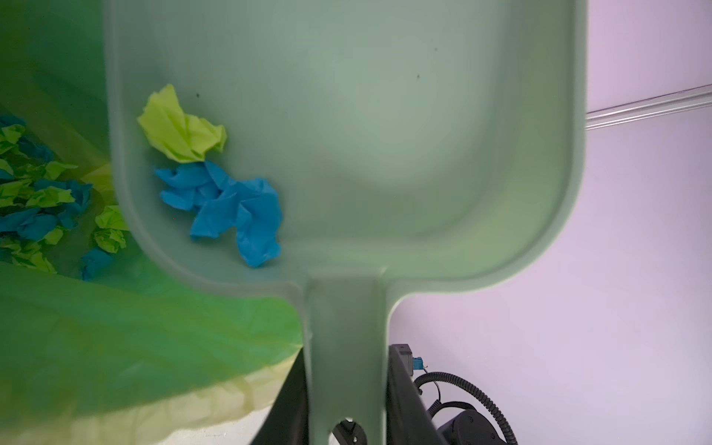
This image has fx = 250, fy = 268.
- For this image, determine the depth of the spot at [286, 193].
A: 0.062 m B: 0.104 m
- B: 0.104 m
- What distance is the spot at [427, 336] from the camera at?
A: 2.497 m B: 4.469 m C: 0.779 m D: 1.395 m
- C: 0.779 m
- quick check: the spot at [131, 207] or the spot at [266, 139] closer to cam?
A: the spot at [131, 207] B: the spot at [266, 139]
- A: the spot at [131, 207]
